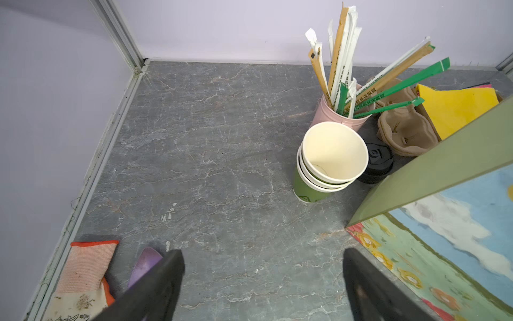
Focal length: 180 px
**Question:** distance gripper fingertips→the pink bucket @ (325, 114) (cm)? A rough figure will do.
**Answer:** approximately 30 cm

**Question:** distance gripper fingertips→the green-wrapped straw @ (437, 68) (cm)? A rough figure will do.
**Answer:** approximately 34 cm

